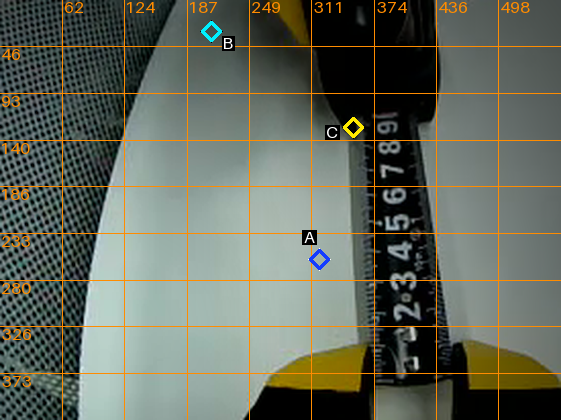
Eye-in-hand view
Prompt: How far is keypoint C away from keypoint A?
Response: 5.3 cm.

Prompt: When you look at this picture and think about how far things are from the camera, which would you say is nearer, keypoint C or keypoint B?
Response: Keypoint C.

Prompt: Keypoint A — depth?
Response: 15.6 cm.

